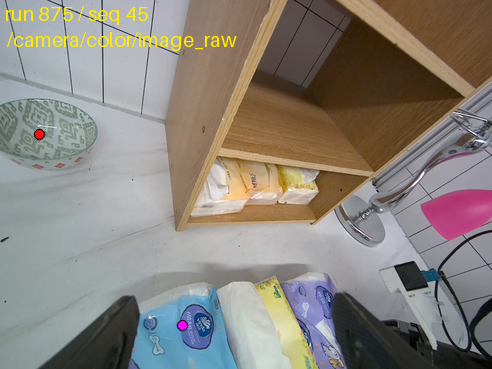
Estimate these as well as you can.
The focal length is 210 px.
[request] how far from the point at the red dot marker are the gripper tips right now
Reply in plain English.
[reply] About 382 mm straight-line.
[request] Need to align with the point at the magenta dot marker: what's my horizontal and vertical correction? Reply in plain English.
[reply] You'd go 50 mm left and 137 mm down.
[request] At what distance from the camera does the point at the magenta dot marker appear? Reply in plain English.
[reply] Close to 221 mm.
